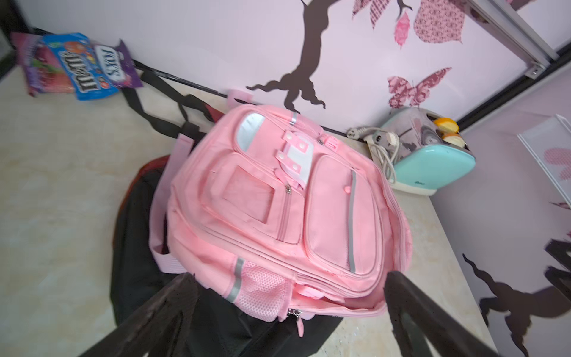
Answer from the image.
Q1. What direction, left or right, puts the gripper in line with the pink strap seen at column 169, row 265?
A) right
B) left
A1. B) left

Q2. The gripper needs to line up with the pink fabric seen at column 236, row 213; what side-to-side move does that take?
A) 6.6 cm to the left
B) 6.6 cm to the right
A2. A) 6.6 cm to the left

Q3. How far away along the pointing direction is the pink strap seen at column 169, row 265 from the gripper fingertips?
A) 21.7 cm
B) 10.7 cm
C) 88.6 cm
D) 43.8 cm
A3. B) 10.7 cm

Q4. What's the distance to the pink fabric seen at column 236, row 213 from the camera position?
A) 14.7 cm
B) 8.2 cm
C) 26.4 cm
A4. C) 26.4 cm

